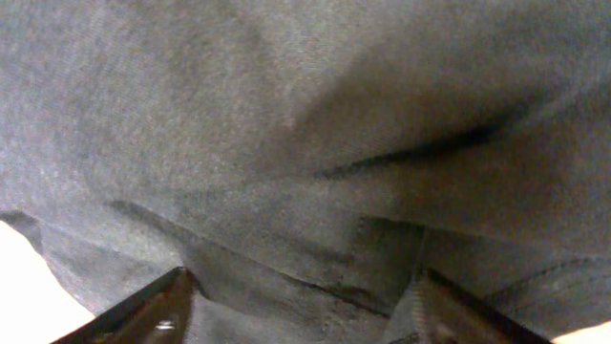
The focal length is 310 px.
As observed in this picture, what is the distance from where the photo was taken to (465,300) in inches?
2.75

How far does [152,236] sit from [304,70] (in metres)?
0.072

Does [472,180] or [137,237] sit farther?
[137,237]

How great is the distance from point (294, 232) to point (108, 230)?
6.4 cm

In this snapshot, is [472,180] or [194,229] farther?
[194,229]

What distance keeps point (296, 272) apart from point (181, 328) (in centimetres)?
3.8

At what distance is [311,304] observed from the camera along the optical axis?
10.2 cm

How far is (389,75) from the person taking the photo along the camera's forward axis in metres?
0.077

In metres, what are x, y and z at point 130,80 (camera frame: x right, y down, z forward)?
(-0.039, -0.020, 0.069)

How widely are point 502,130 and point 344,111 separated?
4.3 centimetres

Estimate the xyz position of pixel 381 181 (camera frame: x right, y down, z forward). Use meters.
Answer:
(0.022, 0.003, 0.085)

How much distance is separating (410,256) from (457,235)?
1.6cm

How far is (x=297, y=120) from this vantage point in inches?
2.93

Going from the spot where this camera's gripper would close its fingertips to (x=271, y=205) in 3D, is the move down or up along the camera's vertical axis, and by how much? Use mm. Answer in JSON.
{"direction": "up", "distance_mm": 24}

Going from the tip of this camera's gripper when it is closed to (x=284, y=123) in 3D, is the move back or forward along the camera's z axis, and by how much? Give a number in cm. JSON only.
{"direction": "back", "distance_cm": 2.1}

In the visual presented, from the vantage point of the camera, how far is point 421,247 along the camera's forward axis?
0.318ft

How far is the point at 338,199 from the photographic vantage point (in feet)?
0.298

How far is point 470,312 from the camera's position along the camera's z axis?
0.218 feet

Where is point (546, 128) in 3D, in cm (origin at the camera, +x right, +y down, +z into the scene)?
(6.4, -1.1, 8.0)

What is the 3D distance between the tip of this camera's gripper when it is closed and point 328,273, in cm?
1.0

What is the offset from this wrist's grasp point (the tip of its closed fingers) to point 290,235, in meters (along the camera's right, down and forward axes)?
(-0.004, -0.014, 0.004)

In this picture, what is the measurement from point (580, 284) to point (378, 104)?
82 mm

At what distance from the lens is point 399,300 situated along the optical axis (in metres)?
0.101

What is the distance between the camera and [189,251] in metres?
0.103

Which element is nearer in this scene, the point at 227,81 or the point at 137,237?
the point at 227,81
